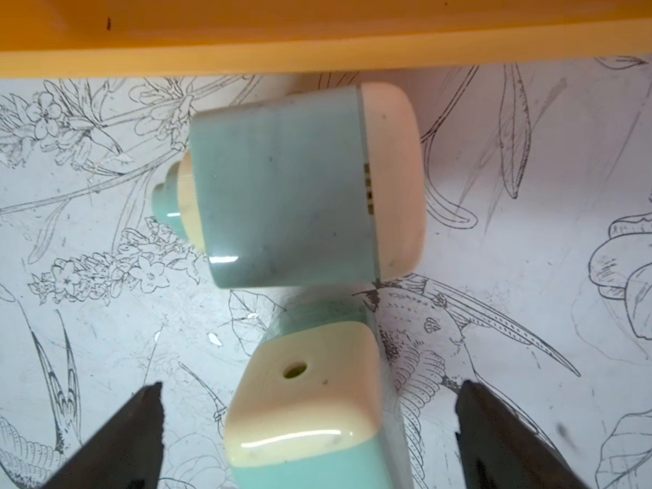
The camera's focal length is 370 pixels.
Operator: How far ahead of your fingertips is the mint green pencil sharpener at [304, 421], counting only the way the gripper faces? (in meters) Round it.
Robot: Roughly 0.01 metres ahead of the tips.
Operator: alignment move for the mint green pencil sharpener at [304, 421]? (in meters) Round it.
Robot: Jog 0.00 metres to the left and 0.02 metres down.
